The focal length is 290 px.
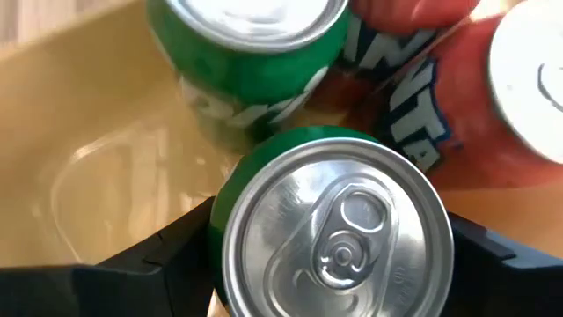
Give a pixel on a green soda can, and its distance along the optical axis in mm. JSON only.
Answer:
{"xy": [334, 230], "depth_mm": 71}

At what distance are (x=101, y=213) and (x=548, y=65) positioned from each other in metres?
0.222

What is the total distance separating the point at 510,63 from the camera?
9.2 cm

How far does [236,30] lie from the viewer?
0.249 ft

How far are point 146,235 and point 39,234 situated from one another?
0.192 feet

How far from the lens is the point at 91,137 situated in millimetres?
173

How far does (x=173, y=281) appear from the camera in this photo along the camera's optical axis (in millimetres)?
65

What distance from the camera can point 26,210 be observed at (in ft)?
0.534

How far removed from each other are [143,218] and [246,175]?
0.418 ft

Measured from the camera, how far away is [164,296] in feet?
0.202

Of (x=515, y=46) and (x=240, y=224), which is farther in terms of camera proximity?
(x=515, y=46)

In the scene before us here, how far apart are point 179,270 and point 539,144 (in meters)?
0.112

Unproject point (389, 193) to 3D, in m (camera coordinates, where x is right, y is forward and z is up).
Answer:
(0.027, 0.074, -0.009)

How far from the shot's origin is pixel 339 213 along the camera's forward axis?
0.071m

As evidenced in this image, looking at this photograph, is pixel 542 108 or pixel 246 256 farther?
pixel 542 108

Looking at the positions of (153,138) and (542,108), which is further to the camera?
(153,138)

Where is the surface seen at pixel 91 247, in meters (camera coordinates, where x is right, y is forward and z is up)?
(-0.115, 0.166, -0.052)

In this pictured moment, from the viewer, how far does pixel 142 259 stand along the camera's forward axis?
0.061m
